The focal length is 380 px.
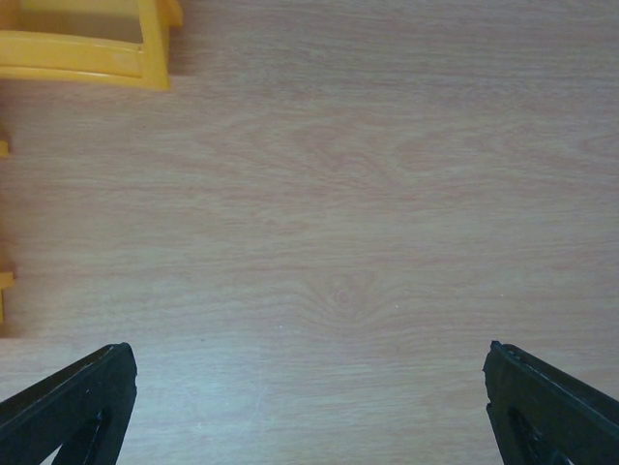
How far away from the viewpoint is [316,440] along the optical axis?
0.936 ft

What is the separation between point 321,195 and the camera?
11.05 inches

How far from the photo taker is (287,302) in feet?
0.921

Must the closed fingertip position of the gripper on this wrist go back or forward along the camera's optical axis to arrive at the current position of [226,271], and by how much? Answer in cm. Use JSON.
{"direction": "forward", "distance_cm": 18.1}

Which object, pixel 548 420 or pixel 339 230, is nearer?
pixel 548 420

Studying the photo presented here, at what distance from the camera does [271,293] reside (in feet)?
0.916

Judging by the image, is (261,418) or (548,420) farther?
(261,418)

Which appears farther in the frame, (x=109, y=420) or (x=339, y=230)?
(x=339, y=230)

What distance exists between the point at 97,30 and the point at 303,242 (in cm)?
20.6

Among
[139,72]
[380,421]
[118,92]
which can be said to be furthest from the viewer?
[380,421]

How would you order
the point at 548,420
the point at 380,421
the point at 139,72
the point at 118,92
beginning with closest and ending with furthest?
the point at 548,420 → the point at 139,72 → the point at 118,92 → the point at 380,421

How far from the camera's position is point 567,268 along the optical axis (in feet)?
0.980

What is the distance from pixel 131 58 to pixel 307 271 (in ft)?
0.587

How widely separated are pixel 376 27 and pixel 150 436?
0.343m

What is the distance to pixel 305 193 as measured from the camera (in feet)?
0.917

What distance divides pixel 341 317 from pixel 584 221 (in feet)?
0.682

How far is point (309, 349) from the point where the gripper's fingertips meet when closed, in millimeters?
195

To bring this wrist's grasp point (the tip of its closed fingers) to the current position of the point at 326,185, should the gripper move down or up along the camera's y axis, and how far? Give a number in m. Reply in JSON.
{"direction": "up", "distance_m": 0.066}

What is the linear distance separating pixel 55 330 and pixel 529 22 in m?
0.421

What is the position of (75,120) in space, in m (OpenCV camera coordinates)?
(-0.162, -0.077, 0.265)

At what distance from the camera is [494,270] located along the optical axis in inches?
11.56

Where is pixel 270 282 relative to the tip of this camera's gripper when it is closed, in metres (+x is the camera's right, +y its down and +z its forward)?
(-0.027, 0.005, 0.184)

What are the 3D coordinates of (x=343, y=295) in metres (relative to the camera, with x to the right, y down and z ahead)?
(0.028, 0.049, 0.284)

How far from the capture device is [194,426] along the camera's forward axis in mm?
277

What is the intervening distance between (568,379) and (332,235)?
0.215 metres

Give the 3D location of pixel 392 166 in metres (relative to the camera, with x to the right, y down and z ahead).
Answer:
(0.064, -0.047, 0.284)

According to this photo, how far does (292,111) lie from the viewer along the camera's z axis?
277 millimetres
